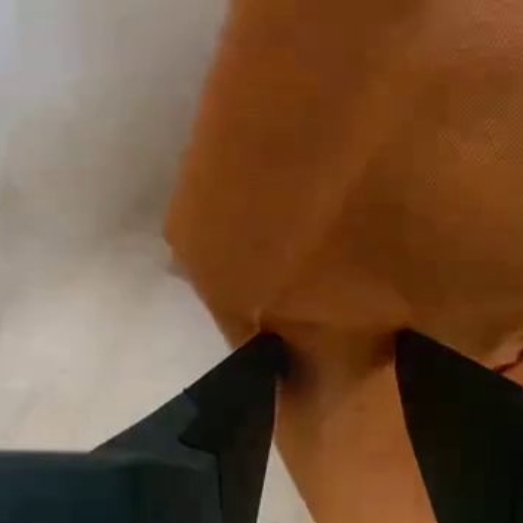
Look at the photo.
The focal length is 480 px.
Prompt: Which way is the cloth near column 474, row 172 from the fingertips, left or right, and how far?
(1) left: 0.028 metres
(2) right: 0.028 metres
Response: (2)

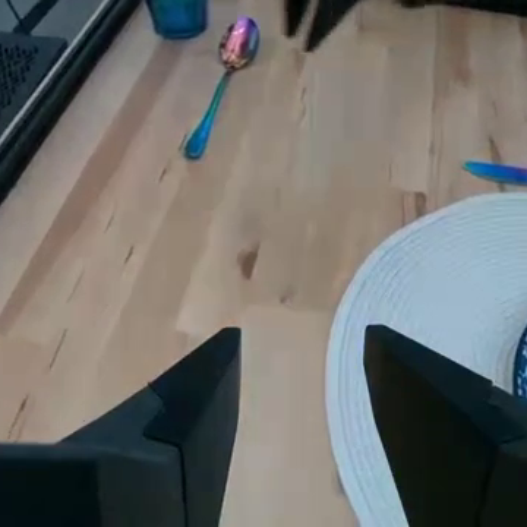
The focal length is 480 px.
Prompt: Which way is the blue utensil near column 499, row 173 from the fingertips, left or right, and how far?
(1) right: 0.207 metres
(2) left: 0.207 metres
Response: (1)

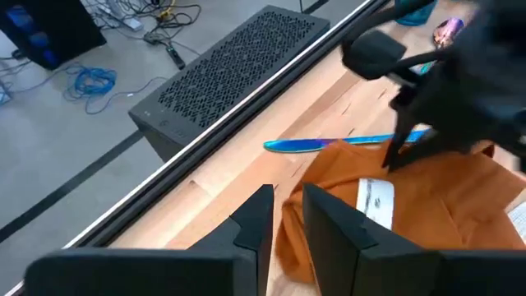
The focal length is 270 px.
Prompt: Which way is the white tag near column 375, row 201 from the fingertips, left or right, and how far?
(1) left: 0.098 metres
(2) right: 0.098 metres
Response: (2)

